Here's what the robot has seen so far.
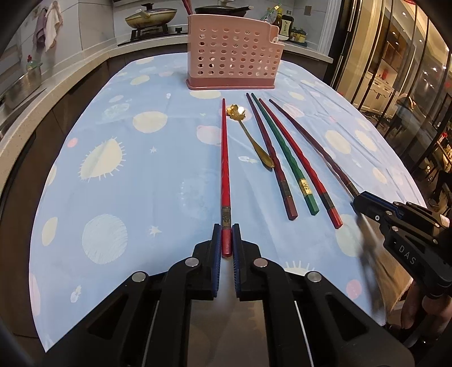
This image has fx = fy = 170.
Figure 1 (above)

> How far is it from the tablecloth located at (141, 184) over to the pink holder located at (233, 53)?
around 26.1 centimetres
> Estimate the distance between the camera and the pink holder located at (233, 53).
around 24.2 centimetres
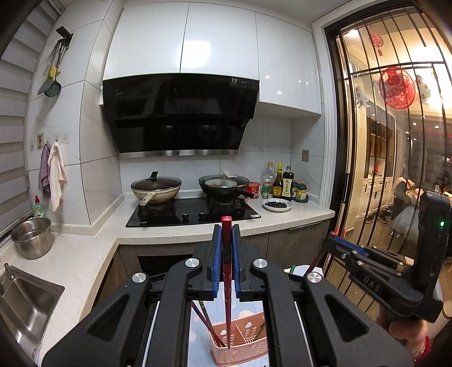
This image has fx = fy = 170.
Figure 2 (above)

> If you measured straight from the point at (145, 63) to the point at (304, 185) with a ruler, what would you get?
around 135.5 centimetres
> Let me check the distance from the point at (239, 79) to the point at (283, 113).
around 52.0 centimetres
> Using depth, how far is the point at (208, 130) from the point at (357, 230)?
around 123.7 centimetres
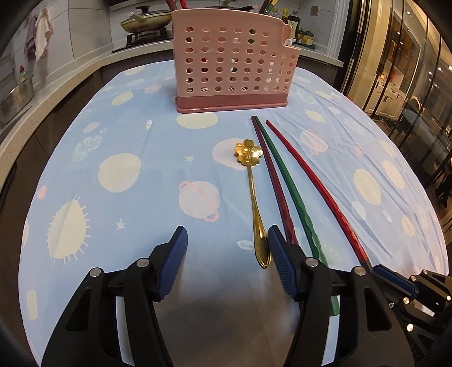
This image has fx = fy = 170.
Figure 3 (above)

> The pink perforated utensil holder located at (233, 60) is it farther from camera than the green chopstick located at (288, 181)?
yes
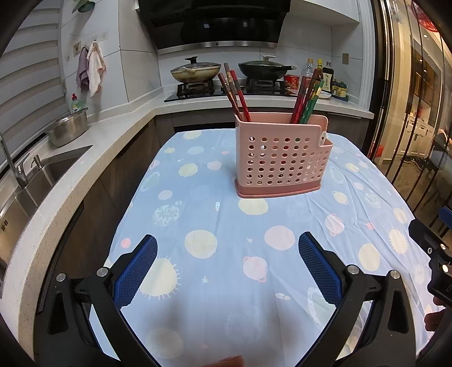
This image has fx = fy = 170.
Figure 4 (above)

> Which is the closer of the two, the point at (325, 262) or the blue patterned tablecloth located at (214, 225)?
the point at (325, 262)
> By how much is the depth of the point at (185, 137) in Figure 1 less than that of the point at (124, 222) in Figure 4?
8.6 centimetres
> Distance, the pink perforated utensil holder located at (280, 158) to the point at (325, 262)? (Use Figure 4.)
around 22.4 centimetres
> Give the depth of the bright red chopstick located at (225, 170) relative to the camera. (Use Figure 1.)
around 16.5 centimetres
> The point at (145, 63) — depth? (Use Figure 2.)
around 70.5 centimetres
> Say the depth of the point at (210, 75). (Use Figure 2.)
around 79.9 centimetres
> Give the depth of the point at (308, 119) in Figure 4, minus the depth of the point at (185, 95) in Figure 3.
7.1 centimetres
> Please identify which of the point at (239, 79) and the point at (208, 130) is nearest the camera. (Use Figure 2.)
the point at (239, 79)
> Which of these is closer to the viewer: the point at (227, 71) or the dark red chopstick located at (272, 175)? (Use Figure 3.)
the dark red chopstick located at (272, 175)
